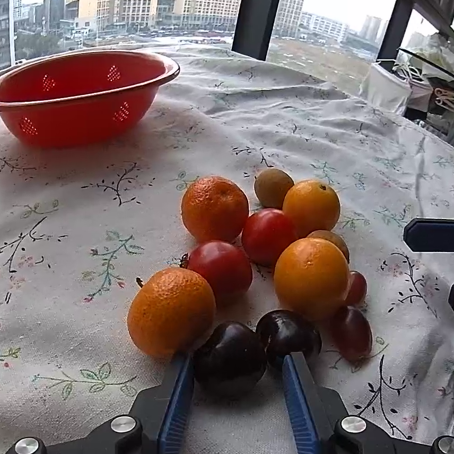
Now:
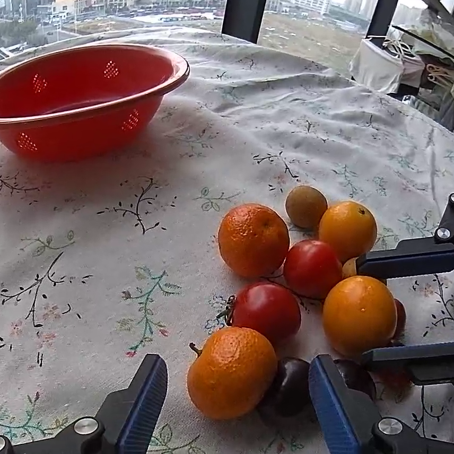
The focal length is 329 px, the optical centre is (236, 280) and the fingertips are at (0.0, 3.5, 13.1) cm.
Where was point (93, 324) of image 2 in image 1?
[59, 273]
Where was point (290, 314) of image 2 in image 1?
[241, 271]
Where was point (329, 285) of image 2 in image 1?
[282, 248]
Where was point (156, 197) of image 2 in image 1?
[136, 177]
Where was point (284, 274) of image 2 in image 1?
[242, 242]
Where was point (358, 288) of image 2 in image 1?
[308, 246]
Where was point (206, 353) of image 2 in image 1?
[146, 285]
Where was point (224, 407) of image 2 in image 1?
[153, 335]
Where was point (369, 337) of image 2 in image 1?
[316, 291]
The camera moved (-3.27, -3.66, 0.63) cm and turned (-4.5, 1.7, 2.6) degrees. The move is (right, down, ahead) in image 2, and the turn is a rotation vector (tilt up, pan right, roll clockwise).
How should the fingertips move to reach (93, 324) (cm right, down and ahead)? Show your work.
Same point in image 1: (59, 273)
Lens distortion: large, but it mostly cancels out here
Without the rotation = (59, 273) rotated by (4.5, -1.7, -2.6) degrees = (45, 255)
Shift in y = 255 - 324 = -69 px
Pixels from centre = 255 - 280 = -25 px
Depth = (focal length · move down - pixels from centre · move ahead) / shift = (329 · (-3.66) - (-25) · 0.63) / (-69) = (-1204.14 - (-15.75)) / (-69) = -1188.39 / (-69) = 17.2 cm
Right of the camera ≈ -8.0 cm
Down from the camera ≈ 2.5 cm
Offset = (right, down, depth) - fingertips = (-8.0, 2.5, 17.2) - (0.0, 3.5, 13.1) = (-8.0, -1.0, 4.1) cm
Between the fingers? no
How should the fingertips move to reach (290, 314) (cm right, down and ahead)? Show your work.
Same point in image 1: (241, 271)
Lens distortion: small
Without the rotation = (241, 271) rotated by (4.5, -1.7, -2.6) degrees = (230, 245)
Shift in y = 245 - 314 = -69 px
Pixels from centre = 245 - 280 = -35 px
Depth = (focal length · move down - pixels from centre · move ahead) / shift = (329 · (-3.66) - (-35) · 0.63) / (-69) = (-1204.14 - (-22.05)) / (-69) = -1182.09 / (-69) = 17.1 cm
Right of the camera = (x - centre x) · depth / focal length = (290 - 236) · 17.1 / 329 = 2.8 cm
Down from the camera = (y - centre y) · depth / focal length = (314 - 280) · 17.1 / 329 = 1.8 cm
Offset = (right, down, depth) - fingertips = (2.8, 1.8, 17.1) - (0.0, 3.5, 13.1) = (2.8, -1.7, 4.0) cm
Between the fingers? no
